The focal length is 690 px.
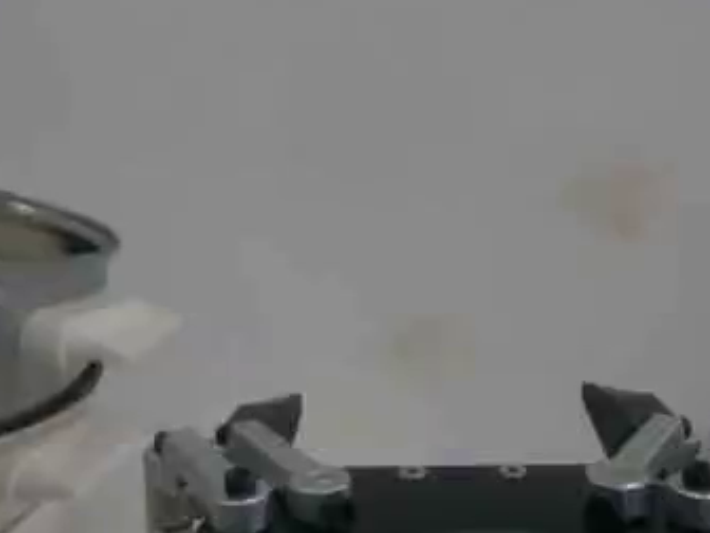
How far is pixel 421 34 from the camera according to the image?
2.079ft

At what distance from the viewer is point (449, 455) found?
675 millimetres

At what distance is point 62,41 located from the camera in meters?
0.662

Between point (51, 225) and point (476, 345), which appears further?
point (476, 345)

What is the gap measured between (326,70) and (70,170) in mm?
263

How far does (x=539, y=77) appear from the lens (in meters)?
0.629

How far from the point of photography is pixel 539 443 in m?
0.666

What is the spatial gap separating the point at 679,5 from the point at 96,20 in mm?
549

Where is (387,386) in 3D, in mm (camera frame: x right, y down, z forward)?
(33, 115, 672)

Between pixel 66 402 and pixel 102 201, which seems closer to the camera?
pixel 66 402

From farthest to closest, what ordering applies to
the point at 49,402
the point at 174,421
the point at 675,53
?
the point at 174,421, the point at 675,53, the point at 49,402

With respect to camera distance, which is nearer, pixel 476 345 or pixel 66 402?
pixel 66 402

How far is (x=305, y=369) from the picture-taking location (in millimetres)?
677

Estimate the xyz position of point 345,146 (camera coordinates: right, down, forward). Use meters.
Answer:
(-0.008, -0.113, 0.651)

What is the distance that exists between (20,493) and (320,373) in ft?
1.271

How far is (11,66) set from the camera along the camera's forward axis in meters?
0.668

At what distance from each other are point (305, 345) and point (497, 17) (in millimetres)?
360

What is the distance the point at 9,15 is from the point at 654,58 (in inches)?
23.95

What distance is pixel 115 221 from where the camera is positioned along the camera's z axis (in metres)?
0.680

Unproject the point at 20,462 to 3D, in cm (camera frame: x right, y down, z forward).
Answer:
(-14.1, 8.3, 30.7)

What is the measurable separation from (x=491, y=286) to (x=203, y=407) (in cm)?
30.2

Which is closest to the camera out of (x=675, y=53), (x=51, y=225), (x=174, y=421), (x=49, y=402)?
(x=49, y=402)

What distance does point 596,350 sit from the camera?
65.2 cm
